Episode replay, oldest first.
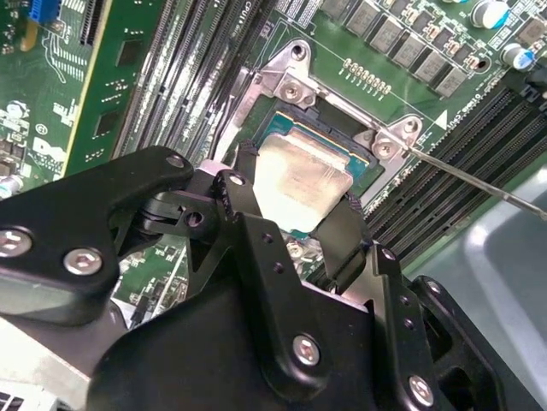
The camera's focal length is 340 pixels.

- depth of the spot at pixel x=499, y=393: 3.1 inches.
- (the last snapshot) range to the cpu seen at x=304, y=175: 5.6 inches.
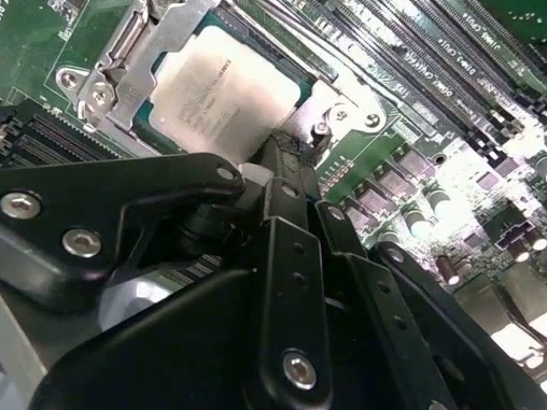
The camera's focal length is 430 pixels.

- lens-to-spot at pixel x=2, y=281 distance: 2.6 inches.
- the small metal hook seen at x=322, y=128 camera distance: 6.1 inches.
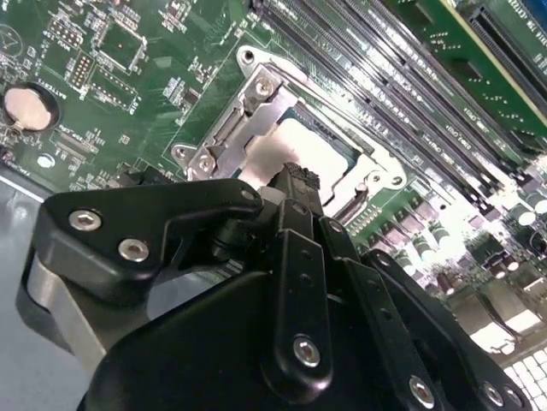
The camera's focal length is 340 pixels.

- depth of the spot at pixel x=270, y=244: 4.0 inches.
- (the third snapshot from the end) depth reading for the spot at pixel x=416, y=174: 6.0 inches.
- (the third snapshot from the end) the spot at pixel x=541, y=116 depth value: 5.2 inches.
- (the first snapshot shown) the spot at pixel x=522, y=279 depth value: 5.5 inches.
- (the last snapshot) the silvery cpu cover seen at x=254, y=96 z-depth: 5.8 inches.
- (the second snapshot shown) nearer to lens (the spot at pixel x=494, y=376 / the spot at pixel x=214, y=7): The spot at pixel x=494, y=376.
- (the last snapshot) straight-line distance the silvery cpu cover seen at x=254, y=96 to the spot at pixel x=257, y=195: 2.1 inches.
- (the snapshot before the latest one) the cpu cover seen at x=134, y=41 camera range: 5.3 inches.
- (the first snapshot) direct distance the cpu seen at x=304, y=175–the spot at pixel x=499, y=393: 3.7 inches.
